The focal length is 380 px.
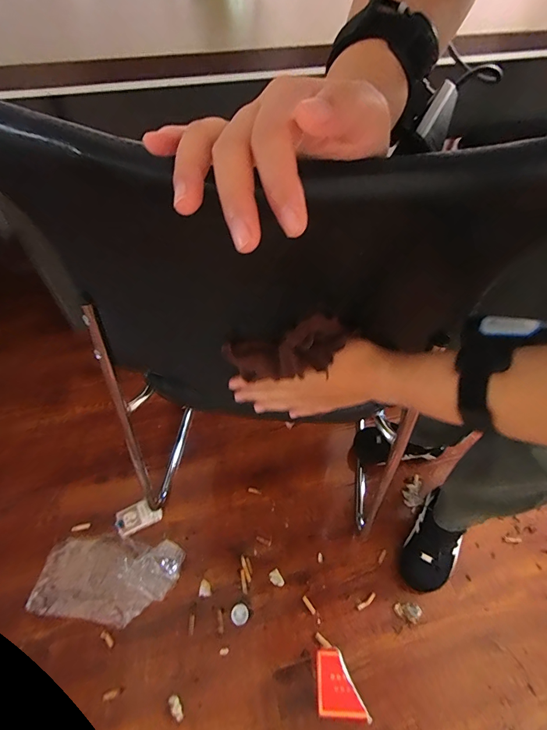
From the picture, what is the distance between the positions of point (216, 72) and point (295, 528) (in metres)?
0.878

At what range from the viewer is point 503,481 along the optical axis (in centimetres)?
60.3

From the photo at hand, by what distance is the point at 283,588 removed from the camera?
2.525ft

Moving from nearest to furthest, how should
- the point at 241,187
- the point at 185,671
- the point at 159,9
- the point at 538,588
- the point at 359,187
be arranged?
the point at 241,187
the point at 359,187
the point at 185,671
the point at 538,588
the point at 159,9

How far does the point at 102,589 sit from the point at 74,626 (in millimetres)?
76

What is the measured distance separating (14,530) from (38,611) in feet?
0.660

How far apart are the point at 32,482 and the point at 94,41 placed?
1.105 metres

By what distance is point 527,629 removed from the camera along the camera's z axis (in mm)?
716

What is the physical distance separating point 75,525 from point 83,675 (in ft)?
0.901

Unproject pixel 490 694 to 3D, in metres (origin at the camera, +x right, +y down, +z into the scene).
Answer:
(0.378, 0.574, 0.661)

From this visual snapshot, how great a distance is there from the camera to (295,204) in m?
0.159

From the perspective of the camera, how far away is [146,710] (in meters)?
0.661

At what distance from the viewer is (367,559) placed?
80.1 centimetres

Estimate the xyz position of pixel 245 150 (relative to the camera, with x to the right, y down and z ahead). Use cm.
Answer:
(-1.2, -9.3, 16.5)

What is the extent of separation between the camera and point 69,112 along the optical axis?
680mm

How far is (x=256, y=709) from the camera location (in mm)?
663

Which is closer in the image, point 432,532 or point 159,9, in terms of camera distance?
point 432,532

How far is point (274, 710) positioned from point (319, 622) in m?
0.154

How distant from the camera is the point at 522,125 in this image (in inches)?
27.87

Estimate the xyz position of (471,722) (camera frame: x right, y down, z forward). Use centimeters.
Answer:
(33.5, 60.5, 64.4)

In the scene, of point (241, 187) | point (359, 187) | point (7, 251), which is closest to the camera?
point (241, 187)

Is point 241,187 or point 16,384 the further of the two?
point 16,384

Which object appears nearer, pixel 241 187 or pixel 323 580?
pixel 241 187
